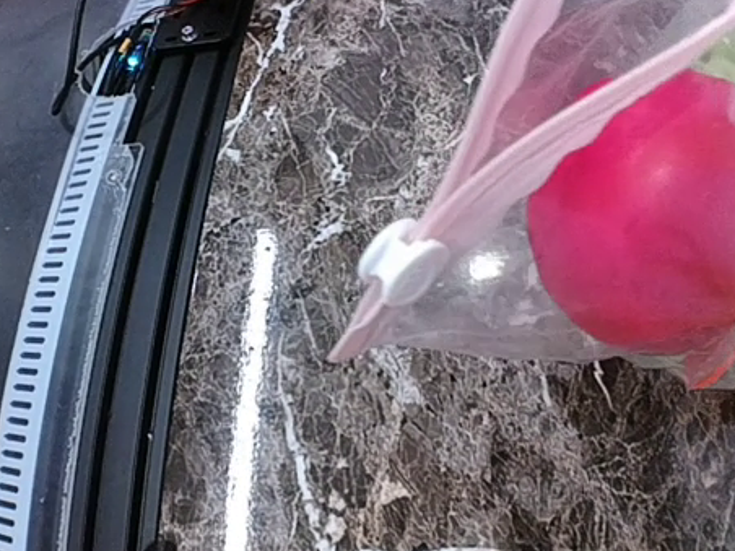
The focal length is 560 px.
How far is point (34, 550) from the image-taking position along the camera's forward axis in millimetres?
262

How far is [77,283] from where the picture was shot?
0.33 m

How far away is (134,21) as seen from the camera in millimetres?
436

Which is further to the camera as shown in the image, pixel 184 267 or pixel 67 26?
pixel 67 26

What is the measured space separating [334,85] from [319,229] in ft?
0.39

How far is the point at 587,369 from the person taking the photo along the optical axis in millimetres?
286

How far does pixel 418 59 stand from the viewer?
15.25 inches

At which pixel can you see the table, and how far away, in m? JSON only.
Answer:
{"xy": [402, 468], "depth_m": 0.273}

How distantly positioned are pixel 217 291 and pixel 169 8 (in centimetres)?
27.4

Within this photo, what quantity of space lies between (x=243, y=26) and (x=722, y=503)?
1.566 feet

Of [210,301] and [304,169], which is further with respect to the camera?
[304,169]

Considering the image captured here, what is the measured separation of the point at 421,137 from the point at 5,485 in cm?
35.0

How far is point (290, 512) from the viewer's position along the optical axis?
26.8 cm

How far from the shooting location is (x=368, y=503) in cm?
26.7

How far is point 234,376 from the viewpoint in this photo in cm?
30.1

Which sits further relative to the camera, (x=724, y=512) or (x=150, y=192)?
(x=150, y=192)

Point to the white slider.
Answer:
(402,260)

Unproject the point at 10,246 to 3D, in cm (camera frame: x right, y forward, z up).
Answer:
(-26.2, 35.2, 2.3)

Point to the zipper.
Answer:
(550, 153)

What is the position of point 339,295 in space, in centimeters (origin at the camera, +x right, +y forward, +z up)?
(-1.6, 31.6, -1.1)
